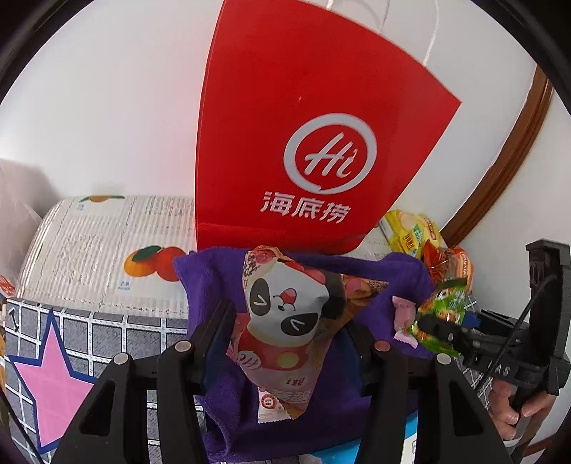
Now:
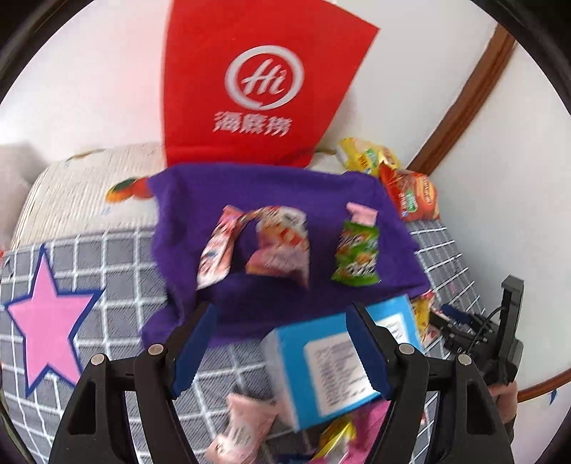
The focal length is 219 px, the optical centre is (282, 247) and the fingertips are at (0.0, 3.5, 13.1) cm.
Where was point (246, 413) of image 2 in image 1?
out of view
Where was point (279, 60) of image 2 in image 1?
[352, 135]
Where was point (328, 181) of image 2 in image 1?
[376, 270]
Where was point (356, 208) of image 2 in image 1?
[401, 303]
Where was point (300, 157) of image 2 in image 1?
[350, 241]
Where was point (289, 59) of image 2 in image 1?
[364, 134]
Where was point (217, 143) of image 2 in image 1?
[261, 225]
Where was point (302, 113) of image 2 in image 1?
[364, 199]
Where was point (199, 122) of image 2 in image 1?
[243, 200]
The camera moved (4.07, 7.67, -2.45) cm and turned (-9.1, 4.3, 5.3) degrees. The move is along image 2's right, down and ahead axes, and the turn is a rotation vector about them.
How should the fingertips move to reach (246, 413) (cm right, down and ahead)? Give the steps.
Same point in image 1: out of view, so can't triangulate
Depth ≈ 14.4 cm
Right of the camera ≈ -3.0 cm
Down from the camera ≈ 13.9 cm
From the fingertips = (right, down, depth) − fingertips = (-3.0, 13.9, 14.4) − (0.0, 3.5, 13.1) = (-3.0, 10.4, 1.3) cm
Would closing now pinch that exact spot? no
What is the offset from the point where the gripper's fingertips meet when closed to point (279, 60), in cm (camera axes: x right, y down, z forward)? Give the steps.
Same point in image 1: (352, 135)
Lens distortion: too large to triangulate
Depth ≈ 16.8 cm
Right of the camera ≈ -0.3 cm
Down from the camera ≈ -19.8 cm
From the fingertips = (right, down, depth) − fingertips = (-0.3, -19.8, 16.8) − (0.0, 3.5, 13.1) = (-0.3, -23.3, 3.7) cm
Would closing now pinch that exact spot? no
